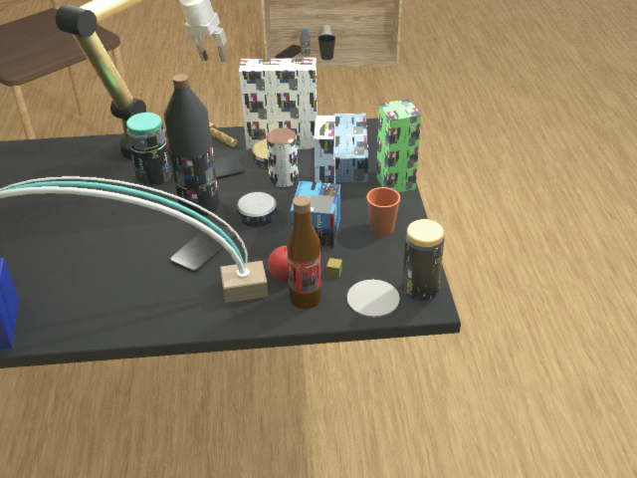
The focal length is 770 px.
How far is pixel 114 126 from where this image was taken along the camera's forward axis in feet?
10.221

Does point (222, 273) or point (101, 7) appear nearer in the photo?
point (222, 273)

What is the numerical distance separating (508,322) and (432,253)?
37.58 inches

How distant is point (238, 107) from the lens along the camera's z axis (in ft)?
10.561

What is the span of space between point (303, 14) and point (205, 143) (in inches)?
86.63

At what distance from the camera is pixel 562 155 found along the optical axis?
2.896 meters

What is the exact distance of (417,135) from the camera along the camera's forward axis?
164.2cm

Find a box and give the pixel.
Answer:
(321, 209)

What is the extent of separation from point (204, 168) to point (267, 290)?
1.020 feet

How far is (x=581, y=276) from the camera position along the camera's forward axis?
7.830 feet

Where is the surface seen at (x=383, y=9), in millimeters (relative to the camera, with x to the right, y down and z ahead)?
(301, -1060, 3578)

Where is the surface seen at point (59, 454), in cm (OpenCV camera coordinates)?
(-64.4, 53.5, 192.3)

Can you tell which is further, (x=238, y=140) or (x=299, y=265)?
(x=238, y=140)

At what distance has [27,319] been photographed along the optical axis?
144.2 centimetres

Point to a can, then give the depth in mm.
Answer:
(282, 157), 1691 mm

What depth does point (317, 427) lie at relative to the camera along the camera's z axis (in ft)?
6.466

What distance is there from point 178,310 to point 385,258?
0.421 metres

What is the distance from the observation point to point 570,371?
6.875 feet

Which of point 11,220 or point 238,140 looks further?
point 238,140
